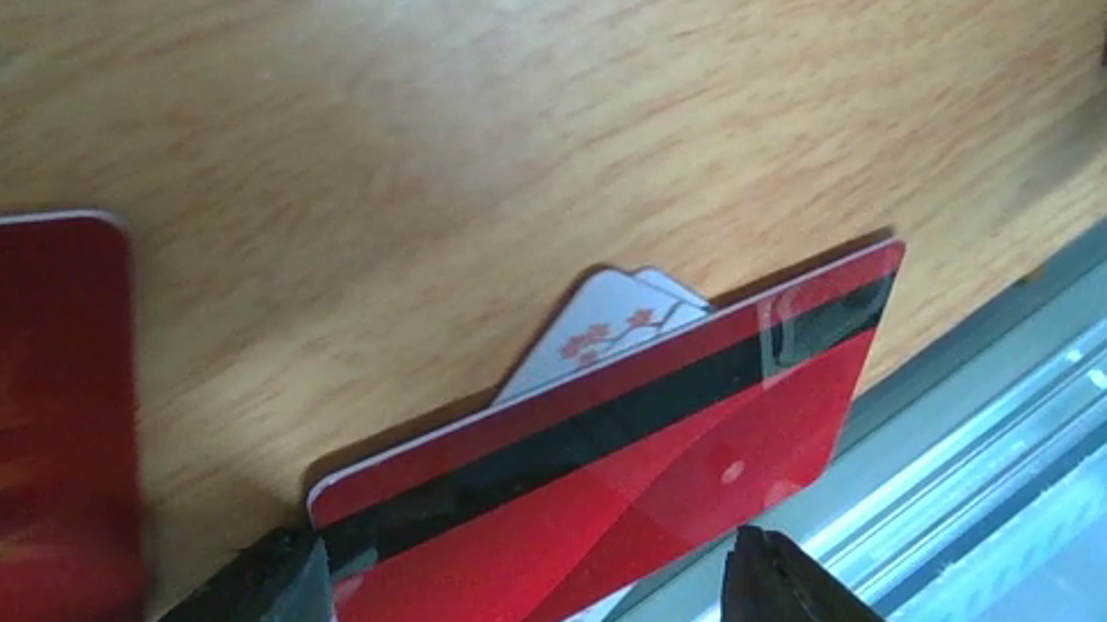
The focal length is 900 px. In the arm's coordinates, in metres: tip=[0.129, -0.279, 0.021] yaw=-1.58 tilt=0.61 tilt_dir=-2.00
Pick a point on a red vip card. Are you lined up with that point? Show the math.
Red vip card: at (488, 529)
Where the gripper would land if it went straight down: (470, 497)
Error right in the picture ≈ 0.002 m
Error up in the picture ≈ -0.007 m
Picture right, in the arm's axes = (cos(yaw), sin(yaw)) = (cos(-1.58), sin(-1.58)) = (-0.009, -1.000)
Picture up, in the arm's axes = (-sin(yaw), cos(yaw)) = (1.000, -0.009)
Move = error right × picture right + error up × picture up = 0.002 × (-0.009, -1.000) + (-0.007) × (1.000, -0.009) = (-0.007, -0.002) m
Target = tip + move = (0.129, -0.279) + (-0.007, -0.002) = (0.122, -0.281) m
Distance to move = √((-0.007)² + (-0.002)²) = 0.007 m
Lined up (within 0.02 m)? 0.007 < 0.02, so yes
